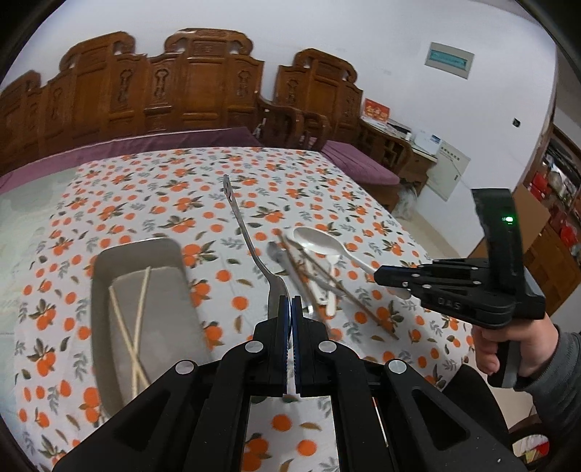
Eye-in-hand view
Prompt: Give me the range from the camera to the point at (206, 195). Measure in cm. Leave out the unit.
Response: 43.0

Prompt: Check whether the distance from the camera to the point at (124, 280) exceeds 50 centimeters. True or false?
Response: False.

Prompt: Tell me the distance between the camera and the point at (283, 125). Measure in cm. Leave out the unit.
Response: 87.7

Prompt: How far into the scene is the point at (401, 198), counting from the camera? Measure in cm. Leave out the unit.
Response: 164.7

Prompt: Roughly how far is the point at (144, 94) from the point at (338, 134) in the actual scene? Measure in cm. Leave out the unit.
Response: 132.3

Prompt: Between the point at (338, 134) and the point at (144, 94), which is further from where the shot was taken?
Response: point at (338, 134)

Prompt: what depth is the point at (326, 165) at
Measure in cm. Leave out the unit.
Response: 72.0

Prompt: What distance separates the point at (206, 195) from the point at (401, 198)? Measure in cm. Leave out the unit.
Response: 165.7

